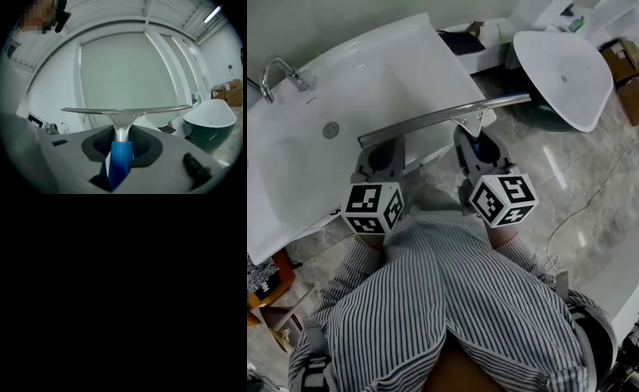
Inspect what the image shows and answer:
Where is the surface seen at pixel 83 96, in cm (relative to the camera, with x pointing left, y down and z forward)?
(63.8, -1.5, 85.3)

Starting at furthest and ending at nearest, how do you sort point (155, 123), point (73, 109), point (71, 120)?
point (155, 123), point (71, 120), point (73, 109)

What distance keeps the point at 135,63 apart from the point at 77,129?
1.392 metres

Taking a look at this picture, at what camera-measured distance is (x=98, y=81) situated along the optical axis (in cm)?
86.8

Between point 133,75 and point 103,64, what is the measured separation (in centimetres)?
55.2

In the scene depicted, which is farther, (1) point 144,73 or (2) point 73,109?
(1) point 144,73

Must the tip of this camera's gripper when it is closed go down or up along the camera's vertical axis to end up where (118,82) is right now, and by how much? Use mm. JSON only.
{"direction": "up", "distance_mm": 272}

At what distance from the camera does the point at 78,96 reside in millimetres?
748

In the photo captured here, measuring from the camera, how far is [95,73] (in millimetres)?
878

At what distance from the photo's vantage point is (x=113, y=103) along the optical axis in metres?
0.846

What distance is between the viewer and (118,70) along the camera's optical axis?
2.893ft

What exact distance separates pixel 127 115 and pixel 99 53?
1.264 meters

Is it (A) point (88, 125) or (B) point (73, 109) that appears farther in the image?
(A) point (88, 125)

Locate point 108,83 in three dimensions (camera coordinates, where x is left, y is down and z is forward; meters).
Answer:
(0.218, -0.209, 0.866)

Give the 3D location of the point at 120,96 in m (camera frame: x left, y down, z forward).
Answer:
(0.028, -0.002, 0.853)

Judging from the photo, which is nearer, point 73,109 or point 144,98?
point 73,109

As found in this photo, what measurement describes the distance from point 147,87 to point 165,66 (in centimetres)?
63.7

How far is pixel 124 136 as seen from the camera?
0.268 feet

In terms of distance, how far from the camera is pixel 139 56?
2.969ft

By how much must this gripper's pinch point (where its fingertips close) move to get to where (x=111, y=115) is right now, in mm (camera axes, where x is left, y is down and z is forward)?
(15, -15, 9)

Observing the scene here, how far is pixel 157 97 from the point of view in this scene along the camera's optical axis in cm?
85.9

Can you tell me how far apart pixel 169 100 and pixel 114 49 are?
1.398m

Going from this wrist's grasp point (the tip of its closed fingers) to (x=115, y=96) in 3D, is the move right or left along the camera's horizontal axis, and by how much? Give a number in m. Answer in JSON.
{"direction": "left", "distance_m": 0.101}

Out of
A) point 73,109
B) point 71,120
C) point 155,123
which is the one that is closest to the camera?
point 73,109

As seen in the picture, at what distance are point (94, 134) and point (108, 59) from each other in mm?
1128

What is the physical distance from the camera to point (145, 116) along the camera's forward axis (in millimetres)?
842

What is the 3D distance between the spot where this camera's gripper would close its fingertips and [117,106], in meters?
0.744
